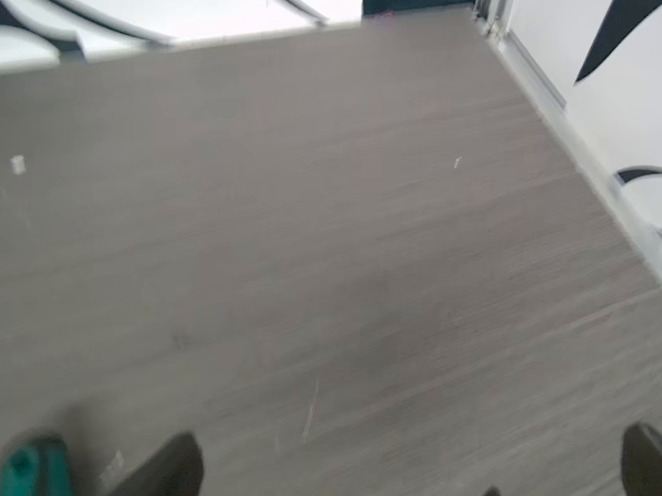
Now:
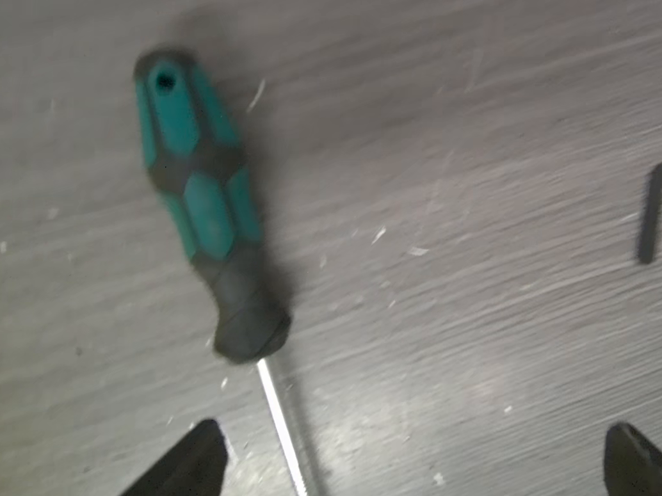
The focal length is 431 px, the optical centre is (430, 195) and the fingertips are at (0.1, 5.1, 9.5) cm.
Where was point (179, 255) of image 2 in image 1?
out of view
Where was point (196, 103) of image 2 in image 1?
[41, 481]
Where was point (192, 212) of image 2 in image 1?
out of view
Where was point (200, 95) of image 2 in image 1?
[48, 472]
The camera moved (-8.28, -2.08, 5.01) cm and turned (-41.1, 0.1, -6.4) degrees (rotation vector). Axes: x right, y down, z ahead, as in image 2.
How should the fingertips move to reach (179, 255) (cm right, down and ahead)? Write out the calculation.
Match in image 1: out of view, so can't triangulate
Depth ≈ 17.2 cm
Right of the camera = (x − centre x) × depth / focal length = (179 − 430) × 17.2 / 431 = -10.0 cm
Down from the camera = (y − centre y) × depth / focal length = (255 − 195) × 17.2 / 431 = 2.4 cm
From the fingertips = (right, down, depth) − fingertips = (-10.0, 2.4, 17.2) − (0.1, 5.1, 9.5) = (-10.1, -2.7, 7.7) cm
Between the fingers? no
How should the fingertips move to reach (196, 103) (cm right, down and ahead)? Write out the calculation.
Match in image 1: (41, 481)
Lens distortion: small, but non-square pixels can throw off triangulation
Depth ≈ 14.9 cm
Right of the camera ≈ -8.1 cm
Down from the camera ≈ -3.0 cm
From the fingertips = (right, down, depth) − fingertips = (-8.1, -3.0, 14.9) − (0.1, 5.1, 9.5) = (-8.2, -8.1, 5.4) cm
Between the fingers? no
